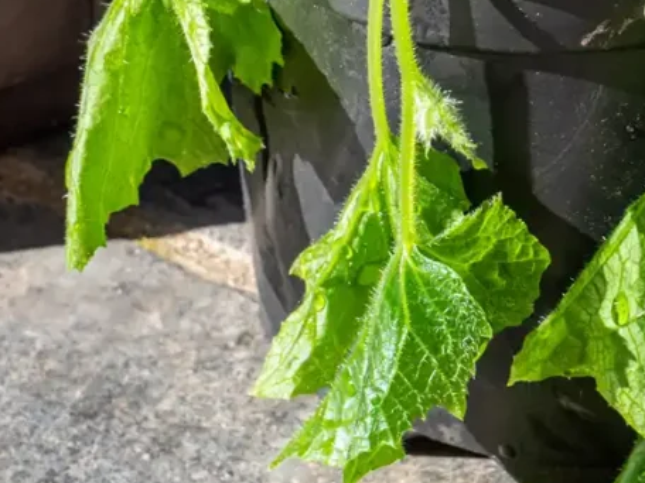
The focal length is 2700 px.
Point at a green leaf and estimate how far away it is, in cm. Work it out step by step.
Location: (399, 314)
Opposite edges: (306, 459), (494, 198)
Span in the image = sqrt((494 - 306)^2 + (459 - 198)^2) = 322 px
Actual span: about 9.0 cm
Depth = focal length * actual span / span in the image = 2700 * 9.0 / 322 = 75.5 cm
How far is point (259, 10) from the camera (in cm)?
79.5
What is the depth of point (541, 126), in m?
0.78
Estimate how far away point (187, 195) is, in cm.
101.7
